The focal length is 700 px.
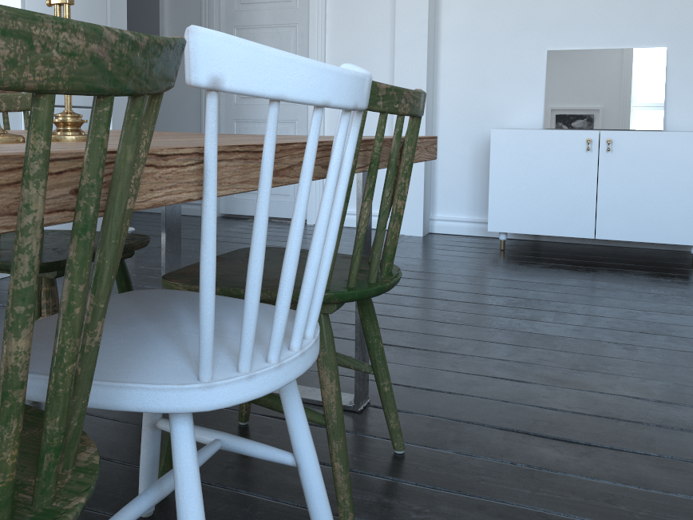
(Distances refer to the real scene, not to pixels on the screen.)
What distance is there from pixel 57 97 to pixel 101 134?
3194mm

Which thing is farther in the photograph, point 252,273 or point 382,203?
point 382,203

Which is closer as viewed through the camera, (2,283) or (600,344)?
(600,344)

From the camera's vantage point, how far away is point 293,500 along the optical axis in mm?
1453

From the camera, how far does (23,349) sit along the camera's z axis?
18.8 inches

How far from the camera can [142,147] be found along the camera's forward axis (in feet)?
2.05

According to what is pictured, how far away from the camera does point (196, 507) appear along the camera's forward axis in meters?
0.87

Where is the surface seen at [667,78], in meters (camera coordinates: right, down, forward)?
(1.96, -1.10, 4.24)

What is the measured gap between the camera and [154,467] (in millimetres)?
1340

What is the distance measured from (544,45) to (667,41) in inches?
28.2

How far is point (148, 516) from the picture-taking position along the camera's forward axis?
1.38 m

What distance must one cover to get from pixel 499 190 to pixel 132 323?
3.37 metres

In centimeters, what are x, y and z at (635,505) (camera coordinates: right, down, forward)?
(57, 48, 148)

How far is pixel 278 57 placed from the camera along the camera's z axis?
0.74 m

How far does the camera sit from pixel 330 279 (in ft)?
4.25

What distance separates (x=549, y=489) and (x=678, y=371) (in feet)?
3.08

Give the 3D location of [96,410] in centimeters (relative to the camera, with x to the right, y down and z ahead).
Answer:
(-65, 39, 185)

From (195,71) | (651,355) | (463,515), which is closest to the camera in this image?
(195,71)

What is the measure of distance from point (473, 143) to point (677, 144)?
1.33m

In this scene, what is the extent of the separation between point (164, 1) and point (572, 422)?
4713 mm

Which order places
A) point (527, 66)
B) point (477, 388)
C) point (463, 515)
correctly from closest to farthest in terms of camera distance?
point (463, 515)
point (477, 388)
point (527, 66)

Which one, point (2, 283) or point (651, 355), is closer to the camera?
point (651, 355)

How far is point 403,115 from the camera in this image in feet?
4.18
